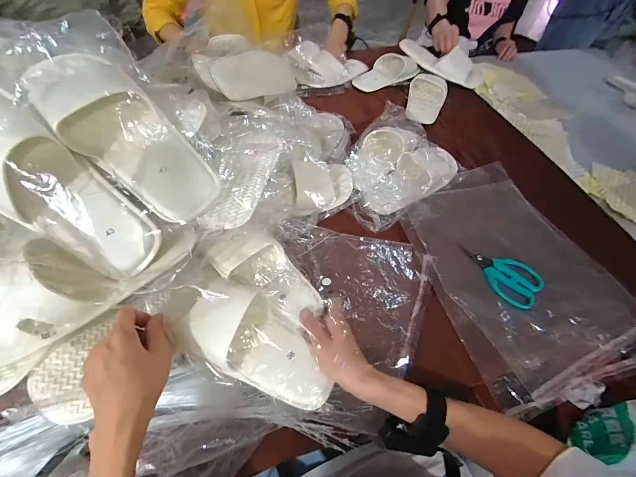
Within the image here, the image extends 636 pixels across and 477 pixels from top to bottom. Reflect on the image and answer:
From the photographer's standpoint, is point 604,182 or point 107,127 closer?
point 107,127

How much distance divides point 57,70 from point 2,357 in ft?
1.113

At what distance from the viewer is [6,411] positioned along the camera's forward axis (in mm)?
292

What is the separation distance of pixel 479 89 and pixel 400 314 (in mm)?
1016

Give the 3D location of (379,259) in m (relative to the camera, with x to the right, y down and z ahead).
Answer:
(0.097, 0.033, 0.446)

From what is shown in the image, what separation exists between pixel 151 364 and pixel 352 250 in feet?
0.988

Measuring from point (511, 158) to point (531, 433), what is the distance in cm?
70.7

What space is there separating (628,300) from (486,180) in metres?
0.315

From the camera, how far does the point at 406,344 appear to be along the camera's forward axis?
0.408 m

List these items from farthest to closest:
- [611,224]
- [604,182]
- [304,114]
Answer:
[604,182] > [611,224] > [304,114]

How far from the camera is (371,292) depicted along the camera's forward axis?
17.36 inches

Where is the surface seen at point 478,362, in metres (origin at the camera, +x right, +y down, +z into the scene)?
(0.232, 0.180, 0.412)

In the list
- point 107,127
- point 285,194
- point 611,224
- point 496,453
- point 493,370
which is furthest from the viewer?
point 611,224

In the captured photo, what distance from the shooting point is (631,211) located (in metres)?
0.760

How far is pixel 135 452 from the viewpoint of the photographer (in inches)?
9.95

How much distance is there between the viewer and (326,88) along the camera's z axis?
0.798 m

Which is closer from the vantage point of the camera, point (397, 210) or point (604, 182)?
point (397, 210)

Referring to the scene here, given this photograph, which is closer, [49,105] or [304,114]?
[49,105]

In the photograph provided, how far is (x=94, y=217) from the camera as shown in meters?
0.333

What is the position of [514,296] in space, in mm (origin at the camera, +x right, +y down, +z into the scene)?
(327, 97, 475)

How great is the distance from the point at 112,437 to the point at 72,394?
11.1 centimetres

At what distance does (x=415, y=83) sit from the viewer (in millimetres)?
833

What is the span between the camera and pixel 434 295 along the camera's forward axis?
464mm
